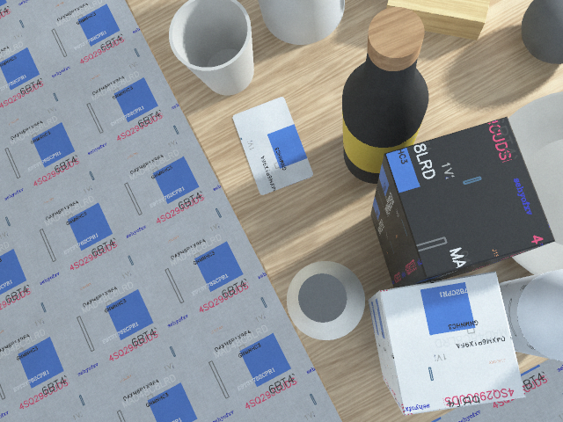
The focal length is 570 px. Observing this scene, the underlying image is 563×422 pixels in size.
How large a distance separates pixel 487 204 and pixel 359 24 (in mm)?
306

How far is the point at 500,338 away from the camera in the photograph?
31.3 cm

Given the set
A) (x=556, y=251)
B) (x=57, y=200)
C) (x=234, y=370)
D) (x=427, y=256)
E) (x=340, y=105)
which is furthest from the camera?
(x=57, y=200)

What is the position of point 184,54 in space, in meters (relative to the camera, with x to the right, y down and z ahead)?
(-0.087, -0.140, 0.508)

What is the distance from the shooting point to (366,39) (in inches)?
21.82

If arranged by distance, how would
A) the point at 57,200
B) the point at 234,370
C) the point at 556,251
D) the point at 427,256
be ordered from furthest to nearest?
the point at 57,200, the point at 234,370, the point at 556,251, the point at 427,256

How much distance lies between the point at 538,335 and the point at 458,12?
11.91 inches

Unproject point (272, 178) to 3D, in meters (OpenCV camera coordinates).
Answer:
(-0.009, -0.031, 0.539)

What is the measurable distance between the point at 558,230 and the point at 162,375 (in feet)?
3.824

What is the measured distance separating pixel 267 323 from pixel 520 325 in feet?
3.597

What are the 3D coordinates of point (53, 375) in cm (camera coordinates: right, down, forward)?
(-59.5, 43.0, 147.7)

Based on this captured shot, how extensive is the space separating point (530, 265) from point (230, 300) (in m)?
1.055

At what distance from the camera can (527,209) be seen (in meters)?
0.310

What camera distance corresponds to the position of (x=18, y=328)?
4.958ft

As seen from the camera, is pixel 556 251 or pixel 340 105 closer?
pixel 556 251

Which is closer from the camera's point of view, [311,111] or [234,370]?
[311,111]

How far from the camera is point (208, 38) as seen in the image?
542 mm

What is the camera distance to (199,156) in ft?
5.057

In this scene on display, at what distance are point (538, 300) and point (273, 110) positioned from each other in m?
0.302

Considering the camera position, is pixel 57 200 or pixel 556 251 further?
pixel 57 200

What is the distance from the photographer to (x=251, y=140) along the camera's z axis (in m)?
0.548

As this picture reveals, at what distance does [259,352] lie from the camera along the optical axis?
1428mm

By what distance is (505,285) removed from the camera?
451mm
